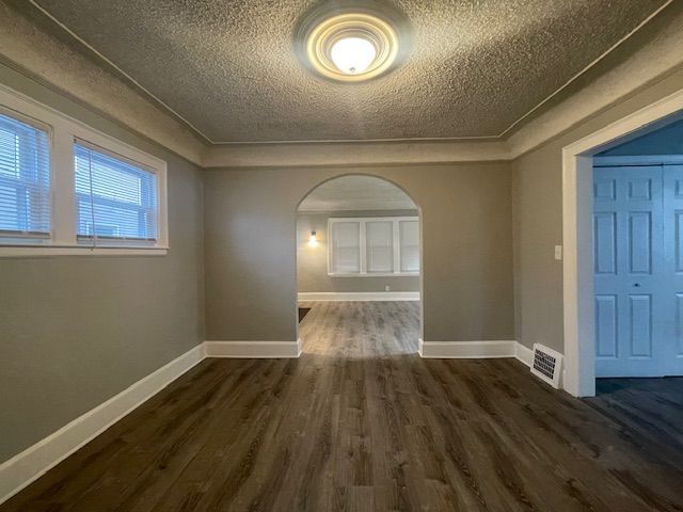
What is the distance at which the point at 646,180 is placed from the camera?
2.70 m

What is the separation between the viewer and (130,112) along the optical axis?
227 cm

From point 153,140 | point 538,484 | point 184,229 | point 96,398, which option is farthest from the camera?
point 184,229

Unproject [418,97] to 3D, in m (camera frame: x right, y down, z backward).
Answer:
(0.59, -1.21, -2.23)

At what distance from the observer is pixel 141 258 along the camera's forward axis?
96.7 inches

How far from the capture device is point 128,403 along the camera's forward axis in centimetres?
226

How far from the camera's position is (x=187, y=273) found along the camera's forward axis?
3.12 m

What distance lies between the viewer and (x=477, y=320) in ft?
11.0

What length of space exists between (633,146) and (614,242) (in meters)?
0.85

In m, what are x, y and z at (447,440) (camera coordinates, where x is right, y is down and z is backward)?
(0.70, 1.21, -1.91)

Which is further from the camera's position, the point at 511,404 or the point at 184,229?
the point at 184,229

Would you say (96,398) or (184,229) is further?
(184,229)

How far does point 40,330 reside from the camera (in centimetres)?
166

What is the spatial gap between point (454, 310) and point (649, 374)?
1790 mm

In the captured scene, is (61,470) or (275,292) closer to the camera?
(61,470)

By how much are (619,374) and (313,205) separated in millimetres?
6114

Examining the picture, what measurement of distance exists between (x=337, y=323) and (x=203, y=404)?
313 centimetres

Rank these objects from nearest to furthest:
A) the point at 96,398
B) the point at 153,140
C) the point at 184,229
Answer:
the point at 96,398 → the point at 153,140 → the point at 184,229

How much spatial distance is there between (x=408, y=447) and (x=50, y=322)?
229 centimetres

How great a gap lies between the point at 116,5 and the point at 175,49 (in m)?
0.32

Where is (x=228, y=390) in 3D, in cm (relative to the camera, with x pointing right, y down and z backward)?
(-102, 122, -263)

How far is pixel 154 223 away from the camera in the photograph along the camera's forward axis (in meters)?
2.67

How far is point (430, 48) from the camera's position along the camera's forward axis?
5.52ft
